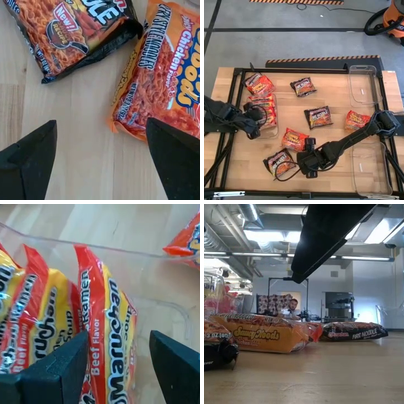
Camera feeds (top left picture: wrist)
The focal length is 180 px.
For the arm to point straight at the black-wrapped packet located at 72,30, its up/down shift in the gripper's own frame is 57 millimetres up.
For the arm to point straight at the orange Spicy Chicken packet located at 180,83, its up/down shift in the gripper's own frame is 15 millimetres up.
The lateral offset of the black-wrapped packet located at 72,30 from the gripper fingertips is 19 millimetres to the left.
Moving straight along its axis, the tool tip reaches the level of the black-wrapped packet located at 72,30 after 71 millimetres.
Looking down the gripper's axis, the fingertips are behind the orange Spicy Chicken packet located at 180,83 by 52 millimetres.
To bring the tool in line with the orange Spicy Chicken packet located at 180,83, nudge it right.
